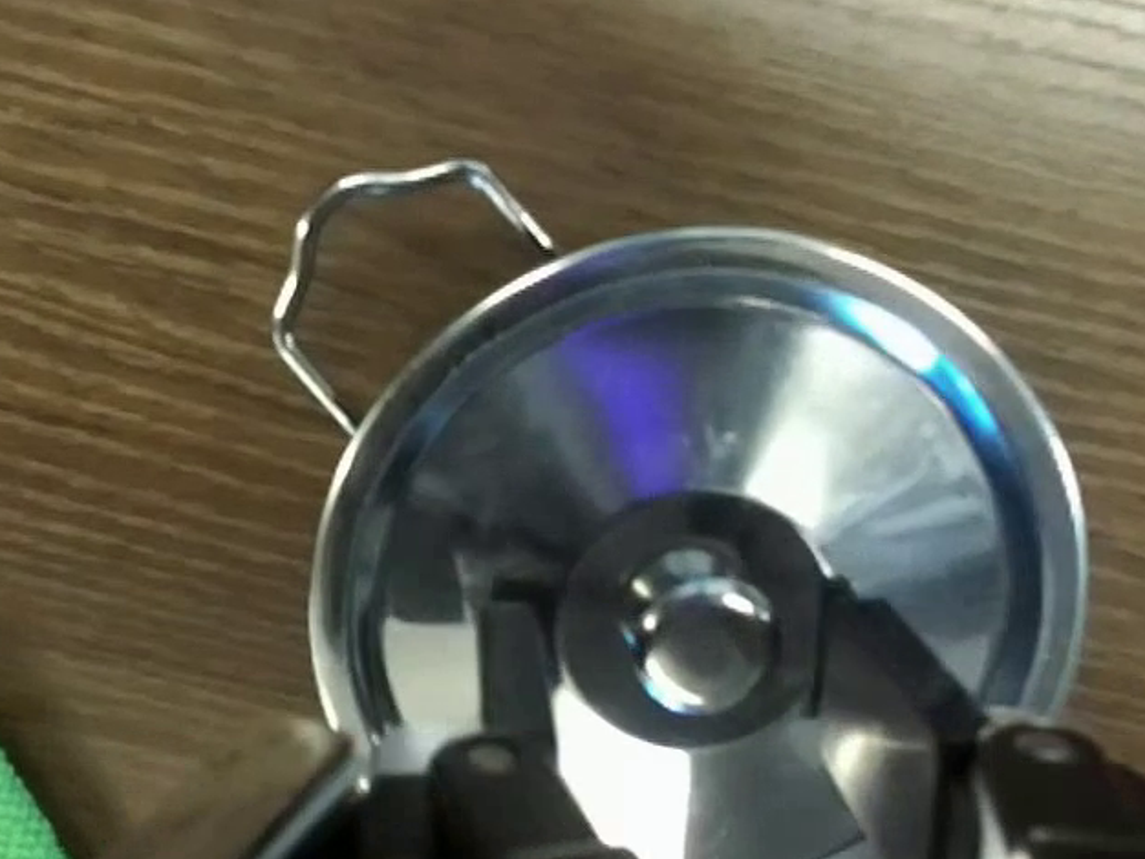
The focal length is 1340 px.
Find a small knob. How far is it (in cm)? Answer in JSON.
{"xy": [701, 629], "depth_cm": 17.3}
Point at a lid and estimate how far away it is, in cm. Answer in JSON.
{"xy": [708, 413], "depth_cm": 17.8}
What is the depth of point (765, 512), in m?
0.178
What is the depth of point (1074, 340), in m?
0.203
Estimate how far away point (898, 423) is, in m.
0.178
